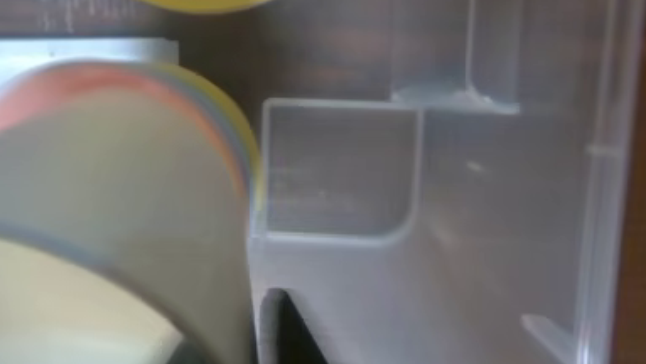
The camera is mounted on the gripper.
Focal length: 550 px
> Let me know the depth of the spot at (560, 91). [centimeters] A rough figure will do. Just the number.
27
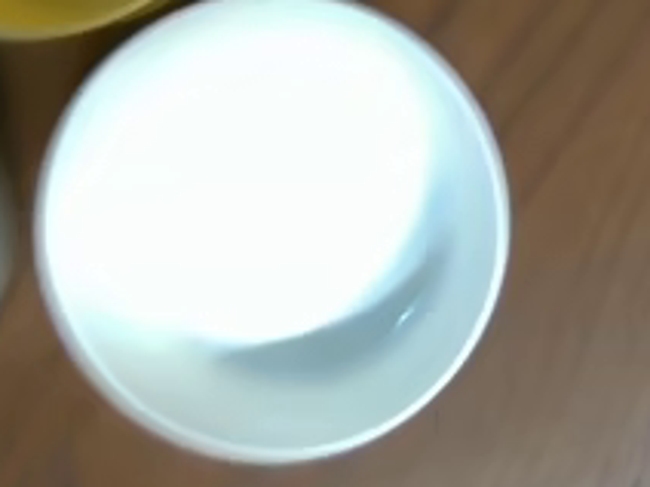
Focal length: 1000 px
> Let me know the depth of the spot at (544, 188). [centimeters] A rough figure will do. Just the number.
29
